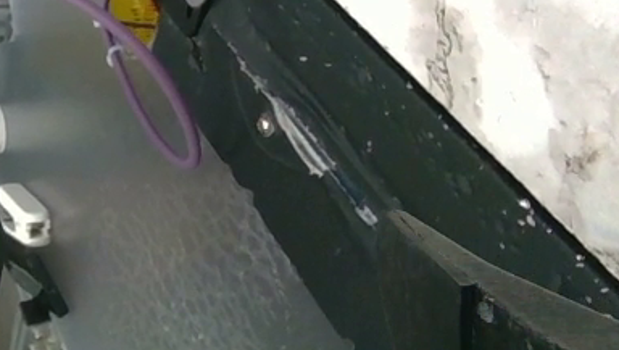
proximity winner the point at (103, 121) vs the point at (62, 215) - the point at (103, 121)
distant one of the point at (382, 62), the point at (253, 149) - the point at (253, 149)
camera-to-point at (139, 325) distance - 0.545 m
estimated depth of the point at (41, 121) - 0.687 m
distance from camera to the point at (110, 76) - 0.535 m
